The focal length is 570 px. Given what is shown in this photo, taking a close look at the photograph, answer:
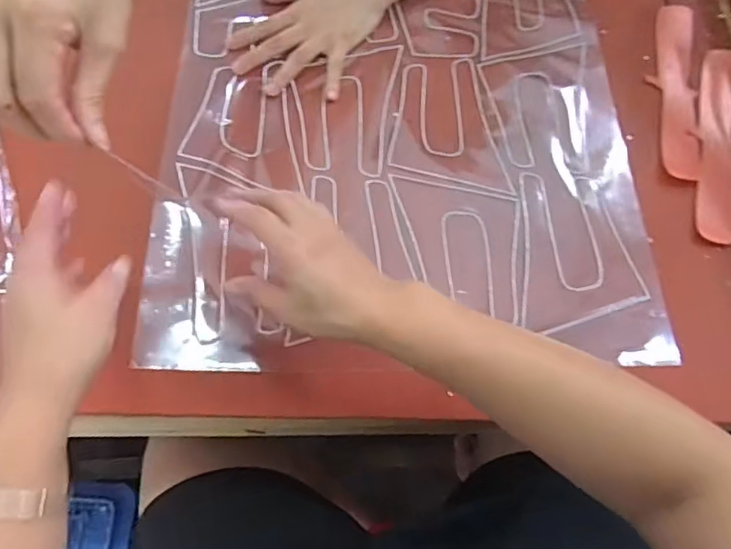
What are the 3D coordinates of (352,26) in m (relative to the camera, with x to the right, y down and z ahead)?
(-0.013, -0.256, 0.577)

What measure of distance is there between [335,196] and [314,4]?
8.52 inches

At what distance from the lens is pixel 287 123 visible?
555 mm

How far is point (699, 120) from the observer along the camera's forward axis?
56.4 centimetres

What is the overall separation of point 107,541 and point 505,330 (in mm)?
578

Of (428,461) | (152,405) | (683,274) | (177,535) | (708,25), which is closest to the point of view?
(152,405)

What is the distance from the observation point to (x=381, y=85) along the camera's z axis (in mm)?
573

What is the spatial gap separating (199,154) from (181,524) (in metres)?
0.355

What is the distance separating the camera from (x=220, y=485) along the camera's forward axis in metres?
0.575

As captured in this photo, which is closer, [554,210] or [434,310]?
[434,310]

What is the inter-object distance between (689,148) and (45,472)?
0.592 meters

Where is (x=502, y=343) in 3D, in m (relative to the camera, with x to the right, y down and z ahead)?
(0.084, 0.042, 0.351)

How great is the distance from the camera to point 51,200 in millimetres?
366

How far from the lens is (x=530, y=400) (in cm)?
34.8

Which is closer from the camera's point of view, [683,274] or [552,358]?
[552,358]

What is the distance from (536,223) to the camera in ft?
1.698

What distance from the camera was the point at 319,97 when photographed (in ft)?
1.851

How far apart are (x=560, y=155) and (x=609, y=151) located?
5.1cm

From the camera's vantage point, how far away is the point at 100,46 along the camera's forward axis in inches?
11.31

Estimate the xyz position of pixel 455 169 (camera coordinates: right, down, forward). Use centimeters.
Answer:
(8.7, -10.1, 54.4)

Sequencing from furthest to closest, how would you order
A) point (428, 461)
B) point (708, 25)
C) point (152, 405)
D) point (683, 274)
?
point (428, 461) > point (708, 25) > point (683, 274) > point (152, 405)

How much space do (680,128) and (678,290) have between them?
18.0 cm
